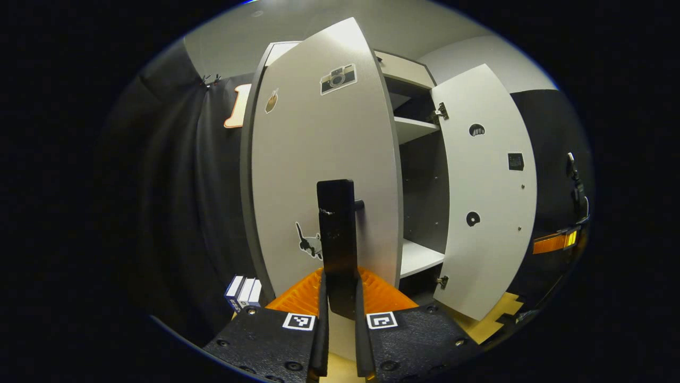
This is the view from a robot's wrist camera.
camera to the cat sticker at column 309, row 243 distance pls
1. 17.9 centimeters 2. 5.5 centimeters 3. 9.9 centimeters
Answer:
1
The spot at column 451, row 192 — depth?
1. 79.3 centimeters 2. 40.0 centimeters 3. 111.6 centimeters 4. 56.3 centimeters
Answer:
2
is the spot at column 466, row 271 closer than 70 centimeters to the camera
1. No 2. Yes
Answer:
2
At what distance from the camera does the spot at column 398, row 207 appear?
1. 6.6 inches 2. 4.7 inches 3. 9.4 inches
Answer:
2
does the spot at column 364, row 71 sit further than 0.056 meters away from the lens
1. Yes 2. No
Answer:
1
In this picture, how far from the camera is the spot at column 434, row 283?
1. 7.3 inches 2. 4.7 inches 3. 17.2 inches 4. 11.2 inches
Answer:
3
